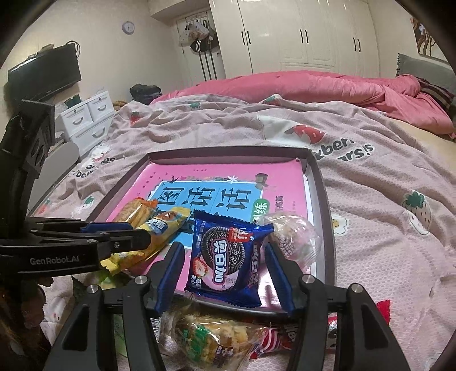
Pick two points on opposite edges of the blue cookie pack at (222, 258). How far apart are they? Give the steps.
Actual span ≈ 5.5 cm
Endpoints: (191, 253), (259, 265)
Apparent span = sqrt((259 - 191)^2 + (265 - 253)^2) = 69 px
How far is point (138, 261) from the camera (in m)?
0.152
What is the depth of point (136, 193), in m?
0.270
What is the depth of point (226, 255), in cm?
12.9
